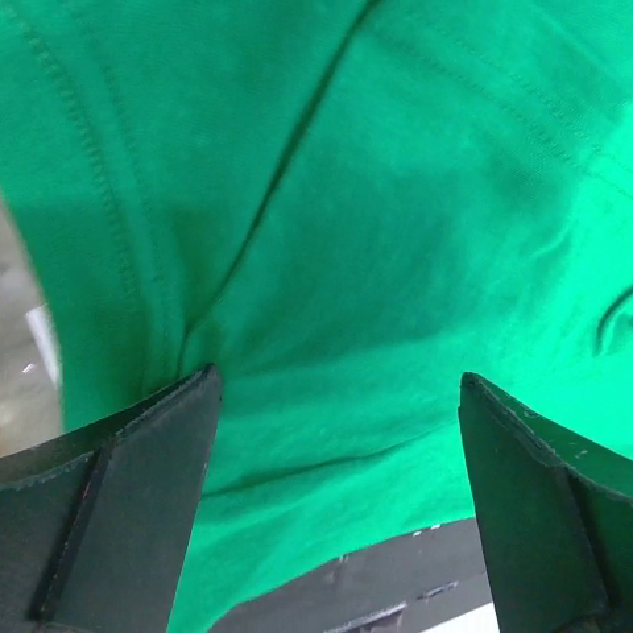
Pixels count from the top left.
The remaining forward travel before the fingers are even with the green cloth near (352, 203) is 3 cm.
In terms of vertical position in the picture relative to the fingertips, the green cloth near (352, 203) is further up.
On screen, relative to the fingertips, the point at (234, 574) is lower.
